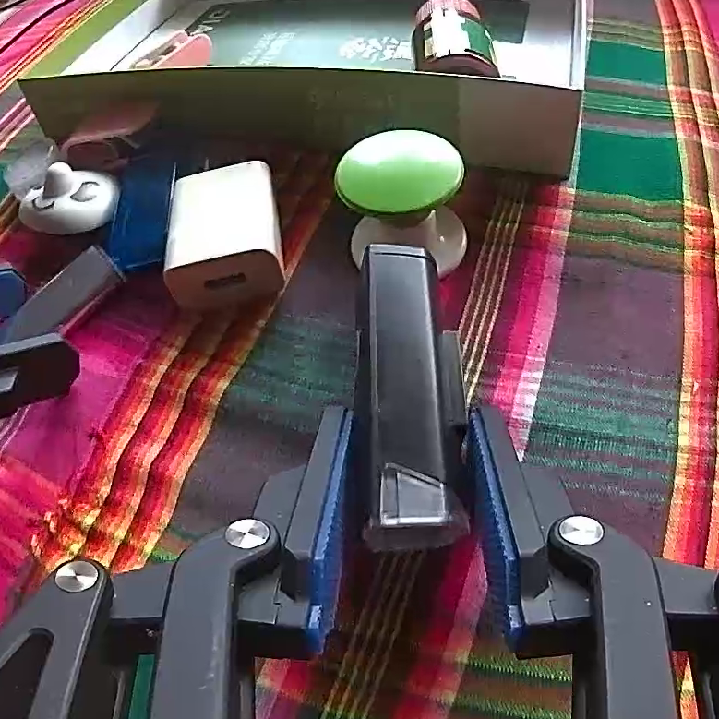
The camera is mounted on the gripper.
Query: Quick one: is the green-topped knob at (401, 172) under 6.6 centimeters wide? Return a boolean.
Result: True
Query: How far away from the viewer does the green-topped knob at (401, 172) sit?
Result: Around 0.144 meters.
